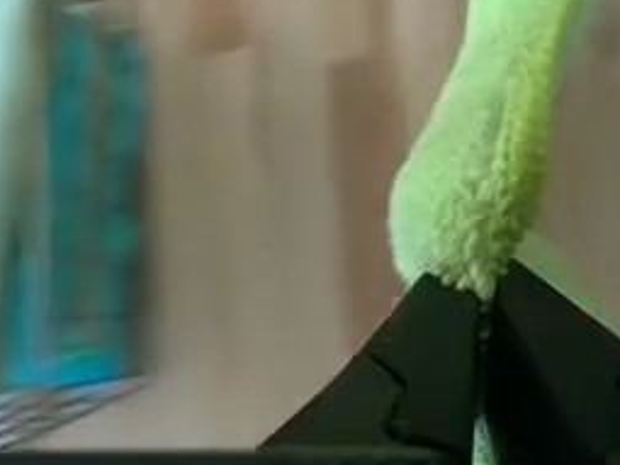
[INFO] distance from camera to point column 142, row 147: 0.461 metres.
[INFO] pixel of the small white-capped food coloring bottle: No small white-capped food coloring bottle visible.
